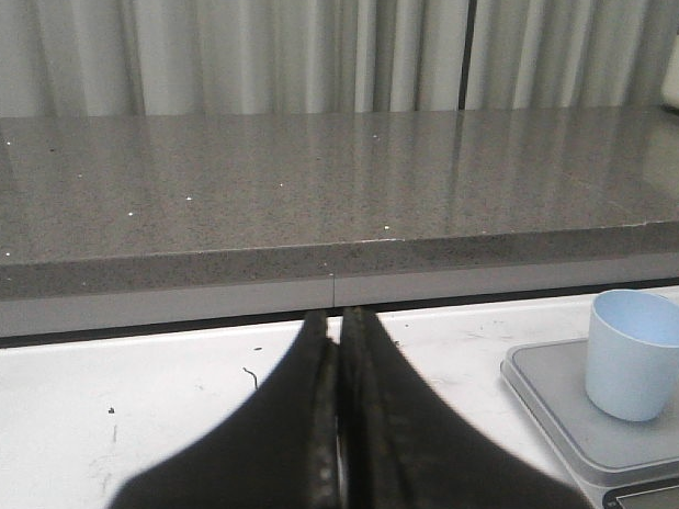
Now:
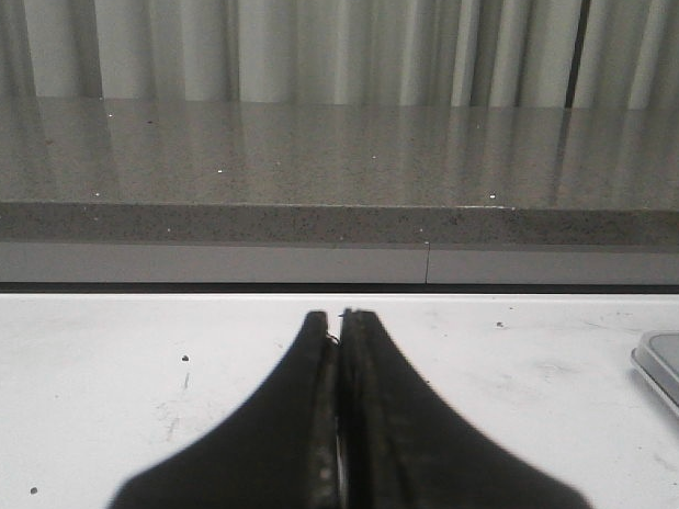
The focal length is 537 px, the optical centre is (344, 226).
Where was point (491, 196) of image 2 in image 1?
[386, 228]
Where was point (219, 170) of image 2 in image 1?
[130, 212]
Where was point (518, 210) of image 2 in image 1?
[408, 240]
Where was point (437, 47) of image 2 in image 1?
[338, 55]
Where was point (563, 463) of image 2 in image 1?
hidden
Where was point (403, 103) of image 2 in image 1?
[309, 111]
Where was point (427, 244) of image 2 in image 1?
[331, 275]
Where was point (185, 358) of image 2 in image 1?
[112, 410]
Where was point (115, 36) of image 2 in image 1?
[6, 54]
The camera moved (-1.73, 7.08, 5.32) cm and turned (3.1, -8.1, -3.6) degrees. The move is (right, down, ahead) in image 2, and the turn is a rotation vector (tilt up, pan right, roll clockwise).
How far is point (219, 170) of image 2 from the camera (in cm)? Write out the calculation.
Same point in image 1: (130, 212)
Lens distortion: small
Without the rotation = (130, 212) rotated by (-3.1, 8.1, 3.6) degrees = (214, 231)
Parallax in y = 231 - 170 = 61 px
Pixels from centre = 231 - 226 = 5 px
Depth = (focal length * move down - pixels from centre * move ahead) / parallax = (537 * 7.08 - 5 * 5.32) / 61 = (3801.96 - 26.6) / 61 = 3775.36 / 61 = 61.9 cm
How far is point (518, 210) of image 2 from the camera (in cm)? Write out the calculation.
Same point in image 1: (408, 240)
Lens distortion: small
Without the rotation = (408, 240) rotated by (-3.1, 8.1, 3.6) degrees = (485, 277)
Parallax in y = 277 - 210 = 67 px
Pixels from centre = 277 - 226 = 51 px
Depth = (focal length * move down - pixels from centre * move ahead) / parallax = (537 * 7.08 - 51 * 5.32) / 67 = (3801.96 - 271.32) / 67 = 3530.64 / 67 = 52.7 cm
